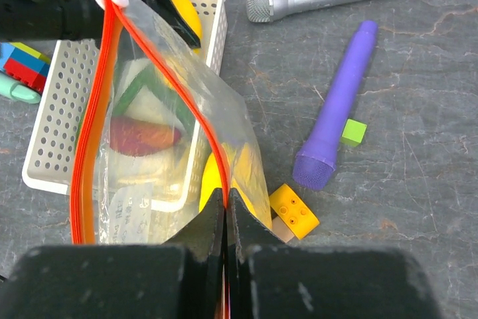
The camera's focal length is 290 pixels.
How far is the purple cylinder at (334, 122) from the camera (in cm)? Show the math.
Actual span ≈ 22.0 cm
Edges: (304, 186), (376, 34)
Span in the image = √((376 - 304)² + (186 - 34)²) = 168 px
Depth = focal length · actual span / span in the image = 290 · 22.0 / 168 = 38.0 cm
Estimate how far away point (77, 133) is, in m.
0.410
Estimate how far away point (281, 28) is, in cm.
41.5
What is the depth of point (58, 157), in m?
0.386
